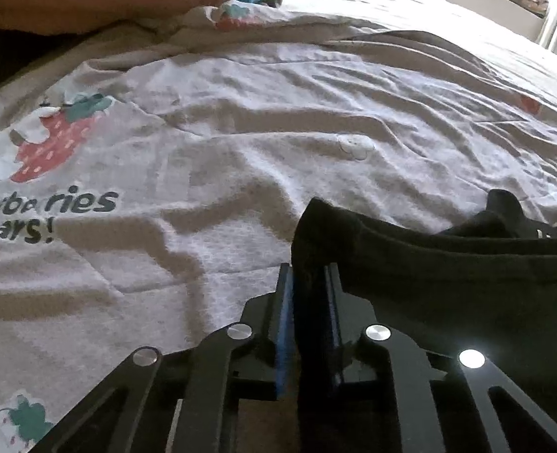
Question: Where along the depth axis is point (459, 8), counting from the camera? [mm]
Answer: Approximately 896 millimetres.

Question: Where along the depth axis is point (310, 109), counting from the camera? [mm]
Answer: Approximately 235 millimetres.

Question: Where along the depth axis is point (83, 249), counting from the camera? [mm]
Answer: Approximately 150 millimetres.

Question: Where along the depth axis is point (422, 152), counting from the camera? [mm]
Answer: Approximately 227 millimetres.

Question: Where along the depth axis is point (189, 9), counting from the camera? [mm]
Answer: Approximately 294 millimetres.

